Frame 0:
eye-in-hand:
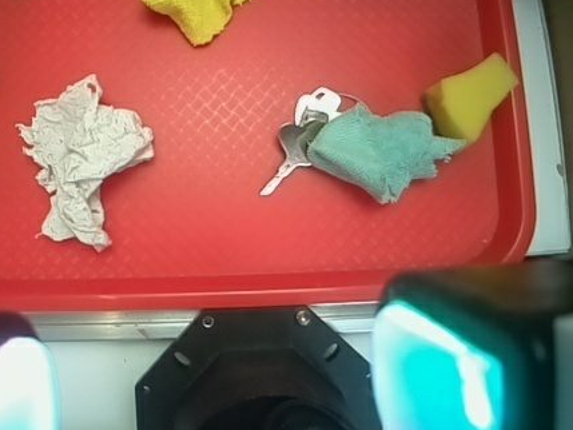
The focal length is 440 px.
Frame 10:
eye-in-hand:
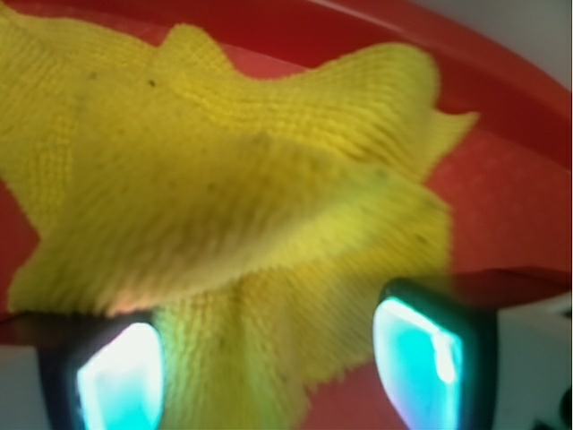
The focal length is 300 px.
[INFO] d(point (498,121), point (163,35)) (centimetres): 9.9
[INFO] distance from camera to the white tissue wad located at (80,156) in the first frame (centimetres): 25.1
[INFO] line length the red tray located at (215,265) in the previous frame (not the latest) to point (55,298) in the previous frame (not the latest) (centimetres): 10.6
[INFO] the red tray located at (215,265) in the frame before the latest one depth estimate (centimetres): 29.2
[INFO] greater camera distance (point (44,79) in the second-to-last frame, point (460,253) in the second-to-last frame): point (460,253) in the second-to-last frame
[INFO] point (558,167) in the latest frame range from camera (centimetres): 9.2
